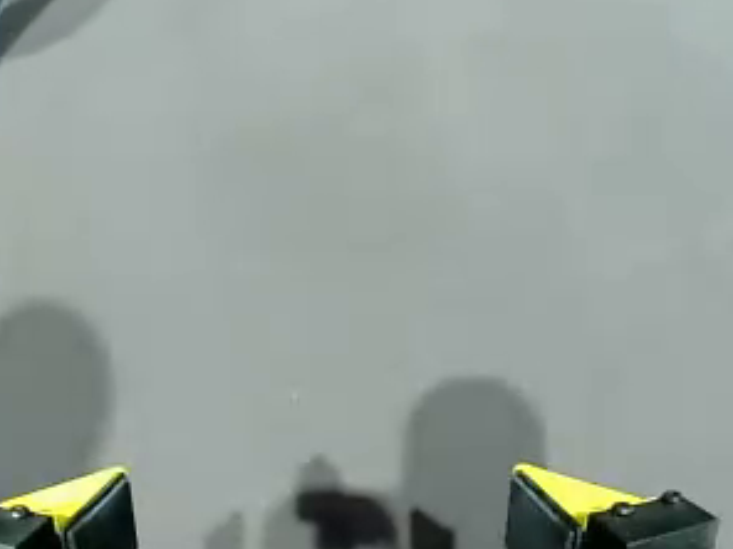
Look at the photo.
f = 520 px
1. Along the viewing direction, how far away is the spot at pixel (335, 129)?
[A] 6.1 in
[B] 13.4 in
[B] 13.4 in
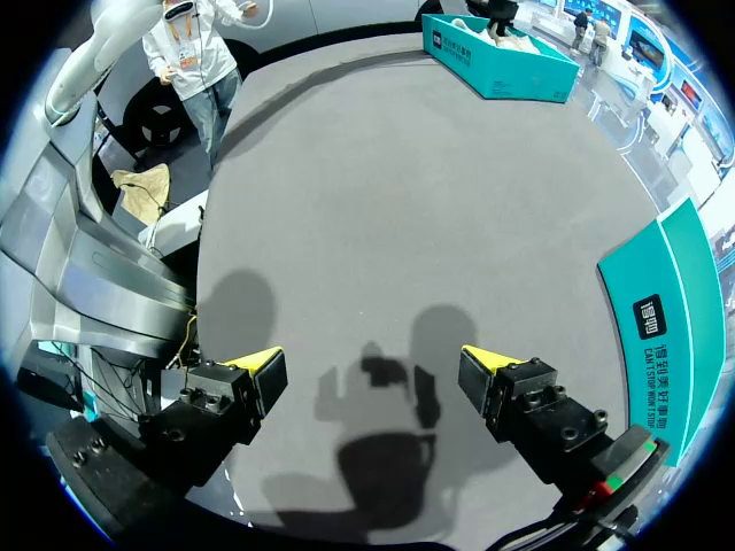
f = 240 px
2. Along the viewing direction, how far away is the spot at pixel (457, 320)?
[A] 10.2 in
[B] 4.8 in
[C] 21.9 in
[A] 10.2 in
